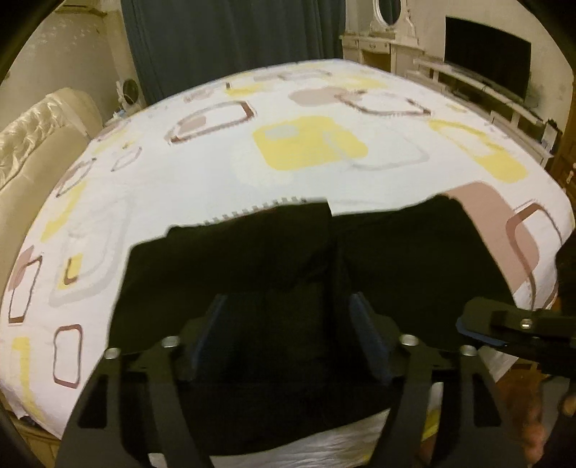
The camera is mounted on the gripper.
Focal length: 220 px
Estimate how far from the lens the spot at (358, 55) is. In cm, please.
Approximately 189.6 cm
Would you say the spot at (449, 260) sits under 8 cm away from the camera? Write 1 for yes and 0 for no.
0
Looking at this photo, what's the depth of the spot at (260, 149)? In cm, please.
Approximately 37.9 cm
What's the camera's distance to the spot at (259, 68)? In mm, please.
Approximately 2118 mm
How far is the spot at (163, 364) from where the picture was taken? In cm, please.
Approximately 5.6 cm
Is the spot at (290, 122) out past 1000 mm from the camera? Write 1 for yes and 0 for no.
0
